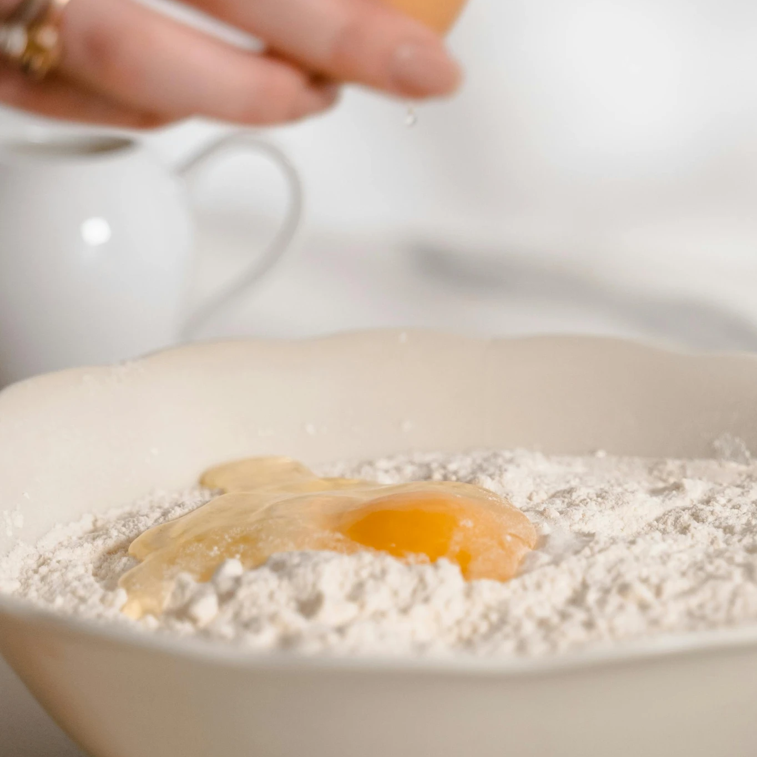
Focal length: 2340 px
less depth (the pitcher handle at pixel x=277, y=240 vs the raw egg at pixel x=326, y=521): the raw egg
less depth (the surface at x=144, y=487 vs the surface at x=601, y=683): the surface at x=601, y=683
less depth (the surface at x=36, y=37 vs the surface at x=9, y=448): the surface at x=36, y=37
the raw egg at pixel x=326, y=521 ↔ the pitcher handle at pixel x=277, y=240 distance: 0.354m
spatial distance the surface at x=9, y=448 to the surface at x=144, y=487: 0.047m
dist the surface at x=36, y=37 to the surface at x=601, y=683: 0.153m
